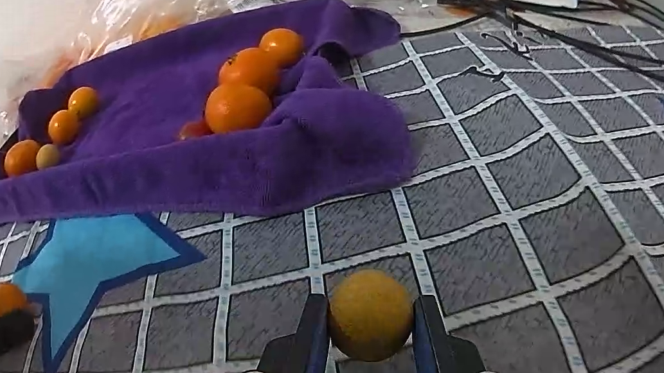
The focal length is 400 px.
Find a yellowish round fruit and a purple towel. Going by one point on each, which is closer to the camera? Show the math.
Yellowish round fruit: pixel (371, 309), depth ~ 10.8 cm
Purple towel: pixel (332, 138), depth ~ 18.2 cm
Comparison: 10.8 < 18.2
Closer to the camera: yellowish round fruit
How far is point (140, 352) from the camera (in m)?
0.143
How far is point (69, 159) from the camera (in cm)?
25.7
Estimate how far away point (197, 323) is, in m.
0.152
